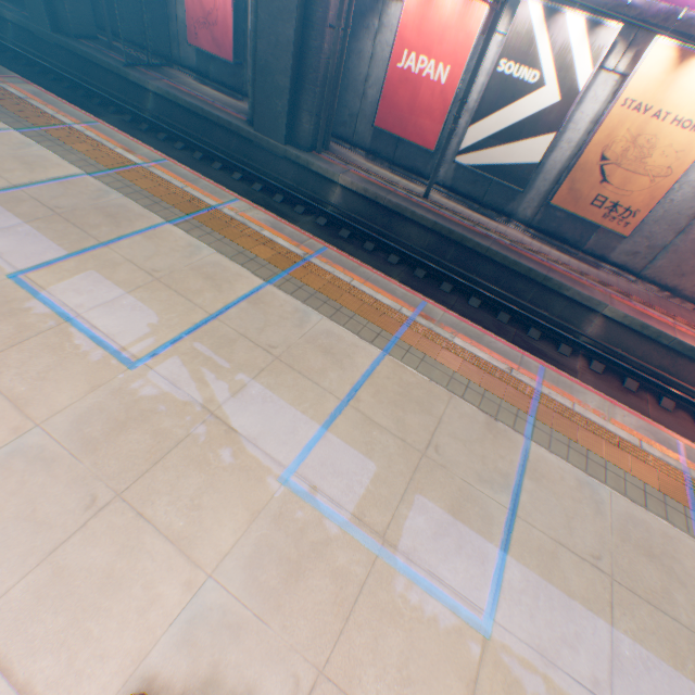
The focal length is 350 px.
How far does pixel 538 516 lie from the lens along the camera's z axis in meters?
5.30

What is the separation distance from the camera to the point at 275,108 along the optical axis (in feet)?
42.1

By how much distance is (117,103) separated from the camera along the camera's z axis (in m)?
15.0

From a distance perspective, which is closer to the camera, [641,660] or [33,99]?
[641,660]

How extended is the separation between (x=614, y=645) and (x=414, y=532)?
274cm

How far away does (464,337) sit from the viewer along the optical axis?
797 centimetres

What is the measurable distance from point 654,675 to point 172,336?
8.16m

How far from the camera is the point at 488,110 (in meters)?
11.3

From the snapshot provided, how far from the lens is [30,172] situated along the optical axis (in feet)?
27.5

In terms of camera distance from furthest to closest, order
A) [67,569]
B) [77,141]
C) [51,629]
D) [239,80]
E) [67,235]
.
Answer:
1. [239,80]
2. [77,141]
3. [67,235]
4. [67,569]
5. [51,629]

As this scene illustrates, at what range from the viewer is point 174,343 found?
592 centimetres

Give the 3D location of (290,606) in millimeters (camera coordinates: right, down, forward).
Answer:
(-634, 2882, 3867)

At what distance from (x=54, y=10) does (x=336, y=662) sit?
1042 inches

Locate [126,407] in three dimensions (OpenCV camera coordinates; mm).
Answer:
(-3162, 862, 4973)

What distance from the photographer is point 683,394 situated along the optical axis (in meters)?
9.91

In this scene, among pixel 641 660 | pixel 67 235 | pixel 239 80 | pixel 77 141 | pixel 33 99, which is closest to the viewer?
pixel 641 660

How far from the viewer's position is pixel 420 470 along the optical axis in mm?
5371

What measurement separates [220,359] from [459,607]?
16.1ft

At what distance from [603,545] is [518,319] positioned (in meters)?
7.38

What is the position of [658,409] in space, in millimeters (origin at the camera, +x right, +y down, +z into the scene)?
(8757, 1758, 9781)

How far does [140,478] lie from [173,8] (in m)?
21.0

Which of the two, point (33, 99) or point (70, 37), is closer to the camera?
point (33, 99)

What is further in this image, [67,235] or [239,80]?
[239,80]
